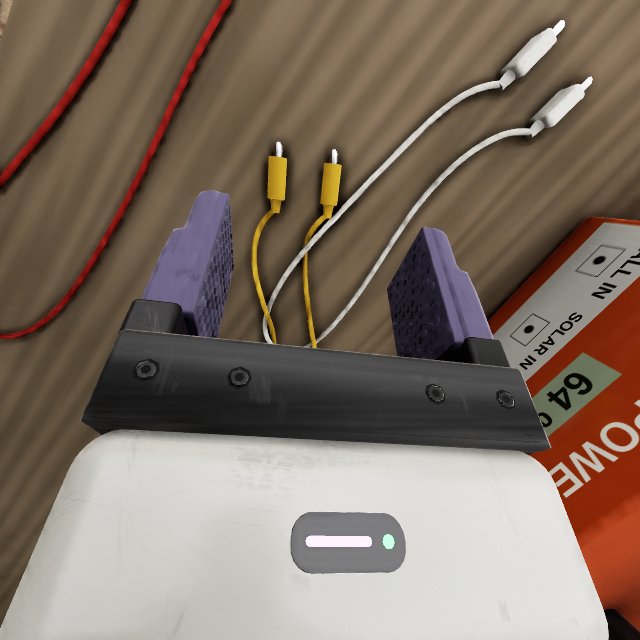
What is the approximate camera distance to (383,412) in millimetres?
64

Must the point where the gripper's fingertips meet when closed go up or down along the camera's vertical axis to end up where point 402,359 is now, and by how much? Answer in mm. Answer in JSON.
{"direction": "down", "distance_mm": 39}

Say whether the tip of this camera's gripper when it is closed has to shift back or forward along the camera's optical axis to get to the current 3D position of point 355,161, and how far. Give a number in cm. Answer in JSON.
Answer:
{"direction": "forward", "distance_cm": 9.4}

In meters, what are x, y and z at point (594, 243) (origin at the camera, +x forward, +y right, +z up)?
(0.232, 0.208, 0.058)

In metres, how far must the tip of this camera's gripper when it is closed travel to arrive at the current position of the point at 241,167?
0.13

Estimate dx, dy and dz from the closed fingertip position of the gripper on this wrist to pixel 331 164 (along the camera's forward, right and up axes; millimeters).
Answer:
(83, 8, 77)

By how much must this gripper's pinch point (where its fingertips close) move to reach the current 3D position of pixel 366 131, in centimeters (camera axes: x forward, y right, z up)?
(8.7, 3.2, 10.2)

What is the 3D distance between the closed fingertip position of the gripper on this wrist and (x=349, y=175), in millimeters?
126

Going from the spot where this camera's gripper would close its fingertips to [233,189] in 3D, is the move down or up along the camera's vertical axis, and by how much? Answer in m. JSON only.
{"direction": "up", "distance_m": 0.064}

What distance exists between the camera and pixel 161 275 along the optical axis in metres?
0.08

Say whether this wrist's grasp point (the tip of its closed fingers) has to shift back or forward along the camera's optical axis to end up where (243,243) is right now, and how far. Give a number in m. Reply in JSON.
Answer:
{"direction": "forward", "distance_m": 0.109}

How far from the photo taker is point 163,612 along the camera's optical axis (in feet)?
0.14

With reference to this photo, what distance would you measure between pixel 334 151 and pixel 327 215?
4.2cm

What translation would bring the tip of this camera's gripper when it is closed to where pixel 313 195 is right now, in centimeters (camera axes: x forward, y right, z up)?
(10.1, -0.5, 6.3)

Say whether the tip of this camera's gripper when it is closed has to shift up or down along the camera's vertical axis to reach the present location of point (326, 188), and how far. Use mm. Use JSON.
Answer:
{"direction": "up", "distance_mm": 63}

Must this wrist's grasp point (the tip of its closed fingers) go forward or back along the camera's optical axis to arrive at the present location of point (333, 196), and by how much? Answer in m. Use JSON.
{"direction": "forward", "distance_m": 0.091}

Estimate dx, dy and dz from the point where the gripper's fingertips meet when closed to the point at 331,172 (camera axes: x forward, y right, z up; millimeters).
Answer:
(85, 8, 72)

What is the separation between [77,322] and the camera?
0.819 feet

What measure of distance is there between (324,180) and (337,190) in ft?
0.04
